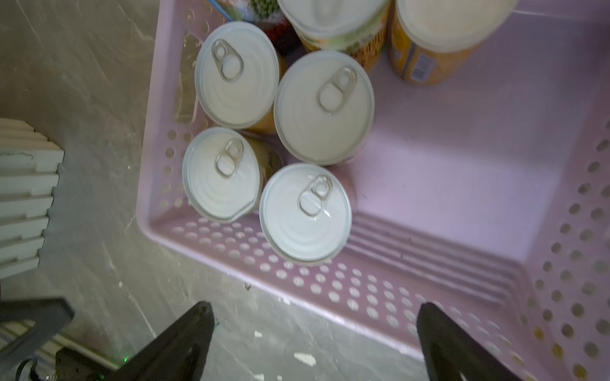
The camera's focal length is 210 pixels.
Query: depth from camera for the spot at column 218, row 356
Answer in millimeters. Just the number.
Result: 283
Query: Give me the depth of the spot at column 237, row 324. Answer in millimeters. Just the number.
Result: 271
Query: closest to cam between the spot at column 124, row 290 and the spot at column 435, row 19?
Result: spot at column 435, row 19
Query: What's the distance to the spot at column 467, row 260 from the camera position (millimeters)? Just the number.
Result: 199
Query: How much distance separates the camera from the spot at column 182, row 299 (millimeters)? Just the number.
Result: 288
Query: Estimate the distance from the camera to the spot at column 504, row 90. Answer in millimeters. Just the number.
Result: 178
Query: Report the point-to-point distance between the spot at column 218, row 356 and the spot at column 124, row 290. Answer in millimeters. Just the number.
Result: 168
